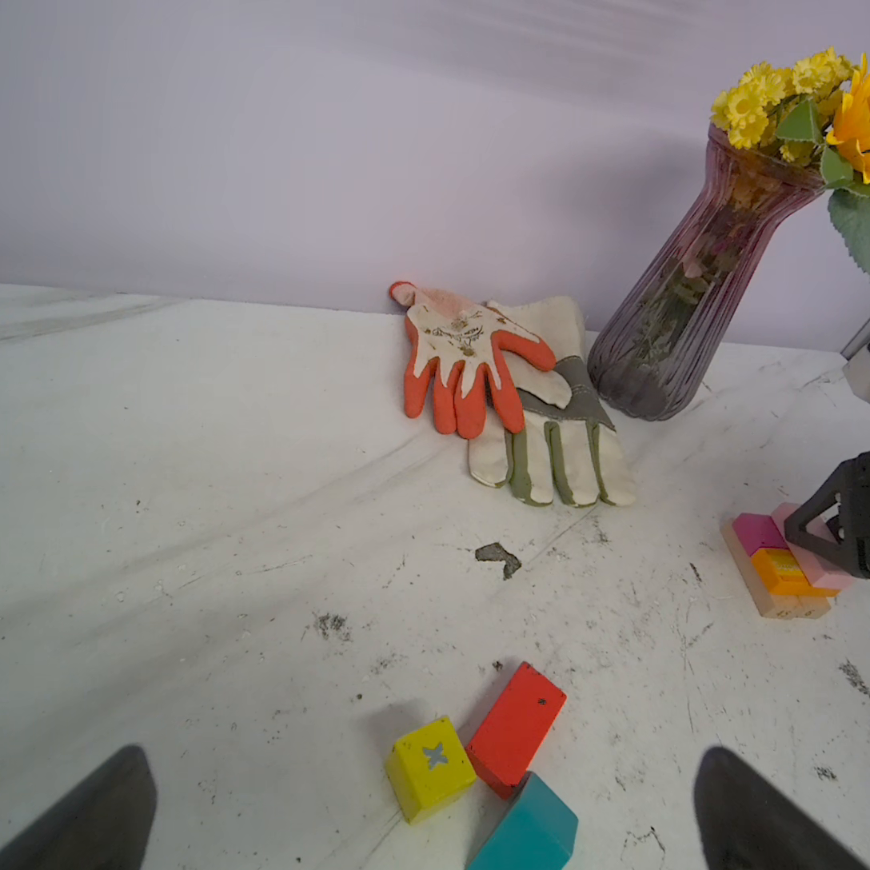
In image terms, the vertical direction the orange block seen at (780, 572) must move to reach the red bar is down.
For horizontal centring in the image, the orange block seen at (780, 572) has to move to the left.
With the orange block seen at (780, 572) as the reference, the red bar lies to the left in the picture.
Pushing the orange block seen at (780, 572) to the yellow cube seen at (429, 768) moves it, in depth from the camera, closer
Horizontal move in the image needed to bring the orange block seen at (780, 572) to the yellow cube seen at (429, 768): left.
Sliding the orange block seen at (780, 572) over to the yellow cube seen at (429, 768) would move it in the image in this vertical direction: down.
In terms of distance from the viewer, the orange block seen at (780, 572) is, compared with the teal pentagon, farther.
